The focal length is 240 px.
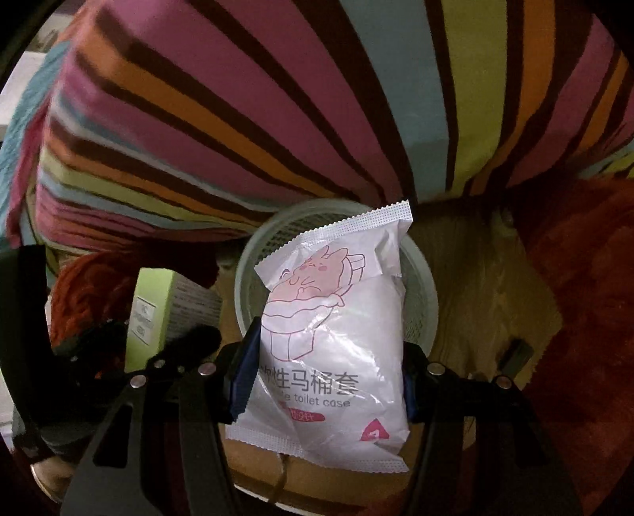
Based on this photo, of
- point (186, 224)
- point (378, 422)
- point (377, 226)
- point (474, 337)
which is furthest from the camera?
point (474, 337)

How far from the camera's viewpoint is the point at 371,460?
0.08m

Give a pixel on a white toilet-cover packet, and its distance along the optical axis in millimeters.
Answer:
(337, 337), 98 millimeters

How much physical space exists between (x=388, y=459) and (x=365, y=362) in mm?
48

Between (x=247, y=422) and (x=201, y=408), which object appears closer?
(x=201, y=408)

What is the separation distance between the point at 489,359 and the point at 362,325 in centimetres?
47.6

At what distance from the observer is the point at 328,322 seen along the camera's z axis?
0.339 feet

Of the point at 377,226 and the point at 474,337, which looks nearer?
the point at 377,226

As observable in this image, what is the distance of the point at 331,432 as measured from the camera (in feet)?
0.29

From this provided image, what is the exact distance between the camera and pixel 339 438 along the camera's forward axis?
0.284 feet

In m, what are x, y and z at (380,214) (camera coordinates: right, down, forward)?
(0.034, -0.025, 0.135)

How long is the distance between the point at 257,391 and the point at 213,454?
67 mm

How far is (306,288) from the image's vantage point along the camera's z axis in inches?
4.75

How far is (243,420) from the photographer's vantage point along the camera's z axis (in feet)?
0.33

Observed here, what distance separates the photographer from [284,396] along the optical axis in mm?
98

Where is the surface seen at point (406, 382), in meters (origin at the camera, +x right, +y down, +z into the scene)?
(0.033, 0.048, 0.082)

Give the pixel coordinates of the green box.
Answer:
[155, 310]

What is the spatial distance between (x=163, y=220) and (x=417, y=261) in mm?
247

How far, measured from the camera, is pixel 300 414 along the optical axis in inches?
3.73
